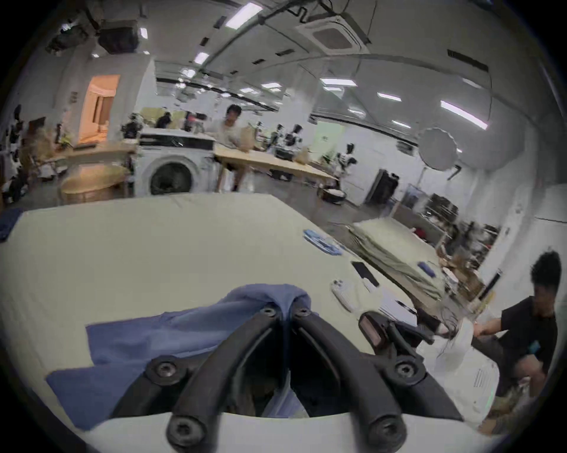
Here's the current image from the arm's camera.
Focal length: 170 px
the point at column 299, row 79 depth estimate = 4.73 meters
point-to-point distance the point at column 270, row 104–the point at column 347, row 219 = 6.17 meters
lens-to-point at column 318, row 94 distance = 5.42 meters
